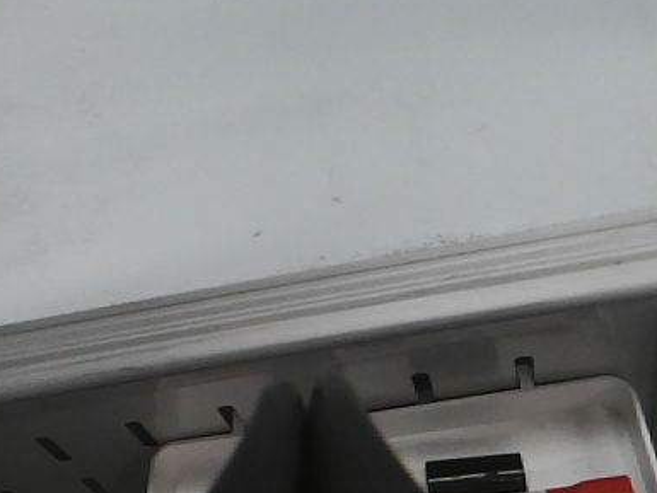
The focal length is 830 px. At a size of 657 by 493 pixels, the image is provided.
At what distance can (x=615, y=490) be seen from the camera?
32.5 cm

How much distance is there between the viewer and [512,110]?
0.206 metres

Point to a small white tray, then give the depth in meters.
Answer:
(611,408), 0.345 meters

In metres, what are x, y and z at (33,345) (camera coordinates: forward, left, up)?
(0.221, 0.078, -0.026)

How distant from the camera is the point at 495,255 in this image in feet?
0.675

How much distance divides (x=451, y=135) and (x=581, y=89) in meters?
0.033

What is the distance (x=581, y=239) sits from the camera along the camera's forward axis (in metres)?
0.203

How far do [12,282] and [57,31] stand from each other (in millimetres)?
68

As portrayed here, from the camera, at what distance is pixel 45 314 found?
0.222 meters

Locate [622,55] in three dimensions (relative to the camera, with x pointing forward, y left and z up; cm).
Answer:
(20.2, -7.0, 4.6)

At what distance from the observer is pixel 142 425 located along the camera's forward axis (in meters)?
0.355

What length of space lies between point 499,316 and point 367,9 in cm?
8.4

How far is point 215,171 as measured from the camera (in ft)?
0.709

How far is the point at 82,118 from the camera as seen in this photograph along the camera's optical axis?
0.220 meters

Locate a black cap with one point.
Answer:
(475,475)

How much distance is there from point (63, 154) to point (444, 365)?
17.7cm

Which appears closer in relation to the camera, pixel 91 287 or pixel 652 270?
pixel 652 270
